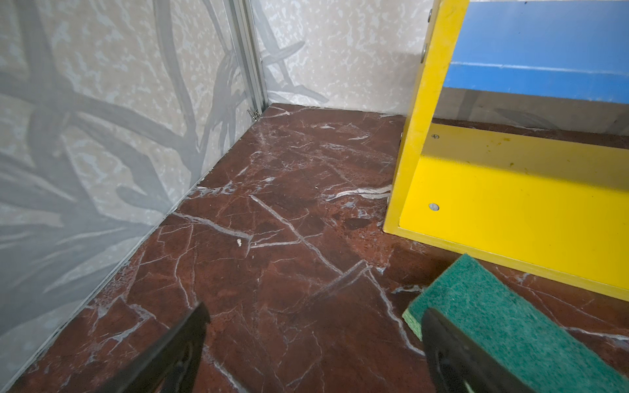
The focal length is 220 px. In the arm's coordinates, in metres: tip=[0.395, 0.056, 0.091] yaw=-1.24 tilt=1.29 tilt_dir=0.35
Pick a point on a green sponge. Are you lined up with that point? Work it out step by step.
Green sponge: at (504, 323)
Where the gripper would land if it went straight down: (318, 370)
Gap right in the picture ≈ 0.127 m
Gap up in the picture ≈ 0.020 m
Picture right, in the arm's axes = (cos(yaw), sin(yaw)) = (cos(-1.24), sin(-1.24)) = (0.325, -0.946)
Picture up, in the arm's axes = (-sin(yaw), cos(yaw)) = (0.946, 0.325)
Move = gap right * picture right + gap up * picture up = 0.127 * (0.325, -0.946) + 0.020 * (0.946, 0.325) = (0.060, -0.114) m
Goal = tip + move = (0.395, 0.056) + (0.060, -0.114) = (0.455, -0.058) m
Length of the move = sqrt(0.060^2 + (-0.114)^2) = 0.129 m
Lined up (within 0.02 m)? 0.129 >= 0.02, so no
